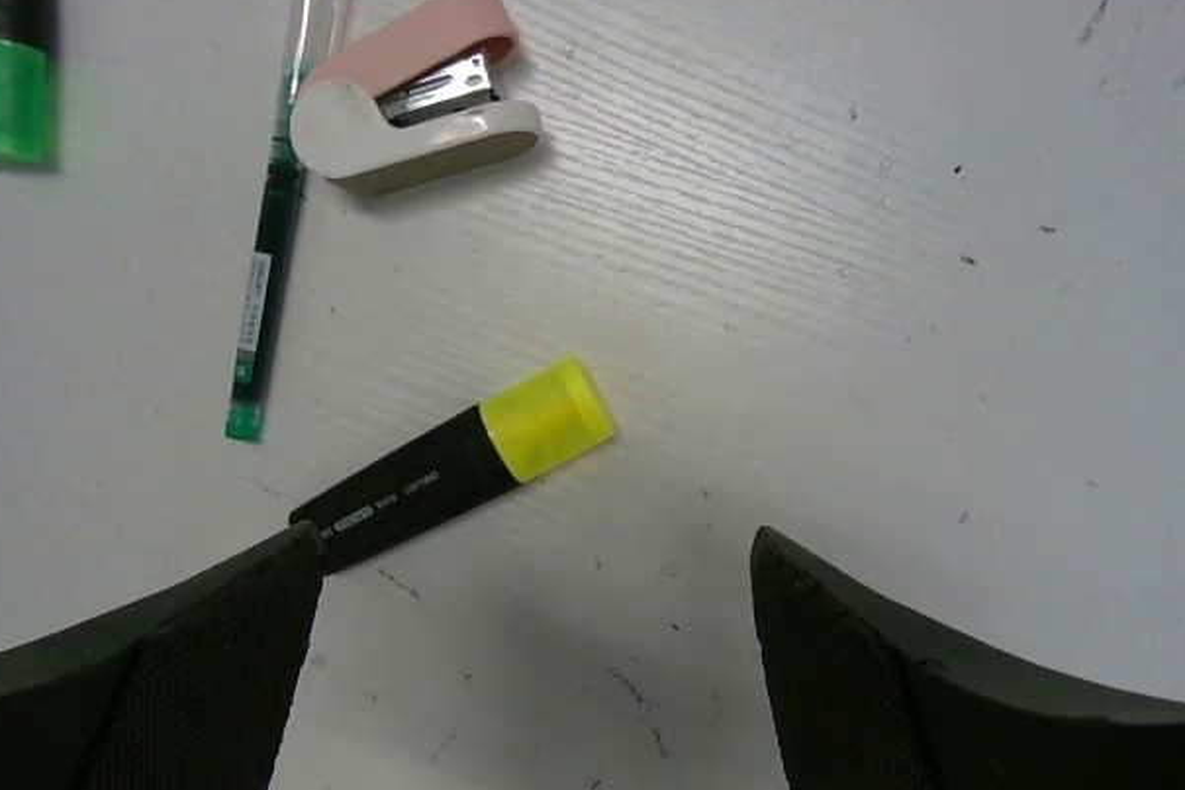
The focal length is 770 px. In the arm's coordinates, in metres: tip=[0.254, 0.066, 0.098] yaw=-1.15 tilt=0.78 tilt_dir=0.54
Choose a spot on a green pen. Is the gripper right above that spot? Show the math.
Green pen: at (320, 8)
Spot straight below the gripper: (581, 477)
Gap right in the image ≈ -0.079 m
Gap up in the image ≈ 0.139 m
Image right, in the arm's axes = (cos(yaw), sin(yaw)) = (cos(-1.15), sin(-1.15)) = (0.408, -0.913)
Image up, in the arm's axes = (-sin(yaw), cos(yaw)) = (0.913, 0.408)
Move = gap right * image right + gap up * image up = -0.079 * (0.408, -0.913) + 0.139 * (0.913, 0.408) = (0.095, 0.129) m
New position = tip + move = (0.254, 0.066) + (0.095, 0.129) = (0.349, 0.195) m
Distance to move = sqrt(0.095^2 + 0.129^2) = 0.160 m
Lined up (within 0.02 m)? 0.160 >= 0.02, so no
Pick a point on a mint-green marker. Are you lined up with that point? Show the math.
Mint-green marker: at (2, 14)
Spot straight below the gripper: (581, 477)
Gap right in the image ≈ -0.170 m
Gap up in the image ≈ 0.136 m
Image right, in the arm's axes = (cos(yaw), sin(yaw)) = (cos(-1.15), sin(-1.15)) = (0.408, -0.913)
Image up, in the arm's axes = (-sin(yaw), cos(yaw)) = (0.913, 0.408)
Move = gap right * image right + gap up * image up = -0.170 * (0.408, -0.913) + 0.136 * (0.913, 0.408) = (0.055, 0.211) m
New position = tip + move = (0.254, 0.066) + (0.055, 0.211) = (0.309, 0.277) m
Distance to move = sqrt(0.055^2 + 0.211^2) = 0.218 m
Lined up (within 0.02 m)? 0.218 >= 0.02, so no
